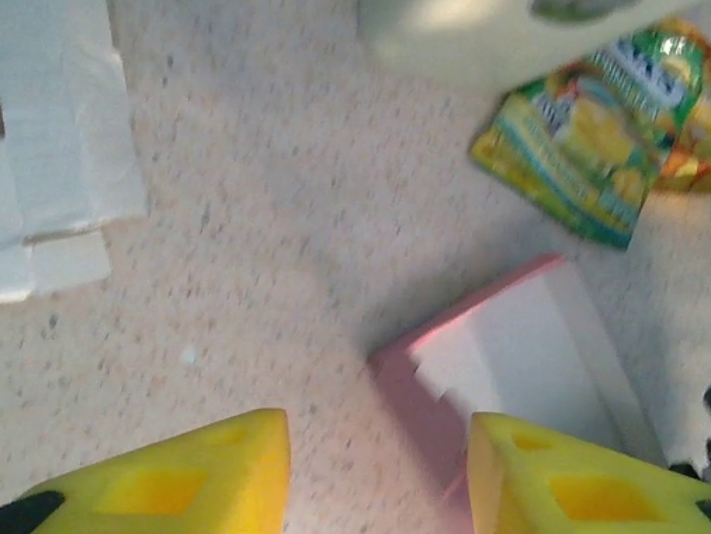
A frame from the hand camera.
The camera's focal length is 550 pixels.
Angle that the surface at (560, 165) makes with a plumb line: 66°
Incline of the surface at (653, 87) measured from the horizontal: 4°
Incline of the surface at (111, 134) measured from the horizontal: 39°
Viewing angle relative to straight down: 23°
